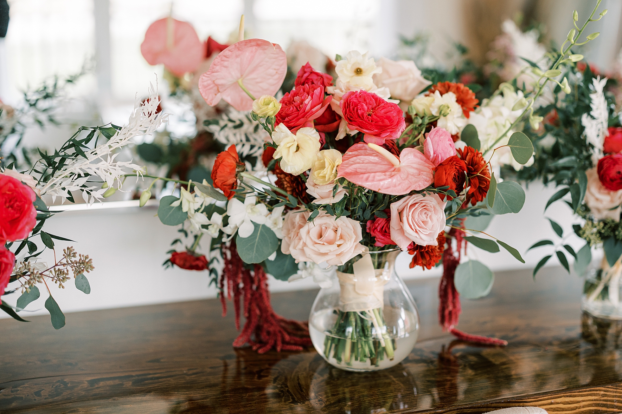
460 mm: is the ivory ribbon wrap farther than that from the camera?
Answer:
yes
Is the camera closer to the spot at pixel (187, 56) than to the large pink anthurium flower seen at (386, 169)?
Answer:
no
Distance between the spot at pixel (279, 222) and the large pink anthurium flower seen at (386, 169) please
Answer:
163 mm
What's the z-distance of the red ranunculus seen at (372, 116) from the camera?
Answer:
730 mm
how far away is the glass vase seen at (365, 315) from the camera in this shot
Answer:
864 mm
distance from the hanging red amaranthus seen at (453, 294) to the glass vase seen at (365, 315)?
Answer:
147 mm
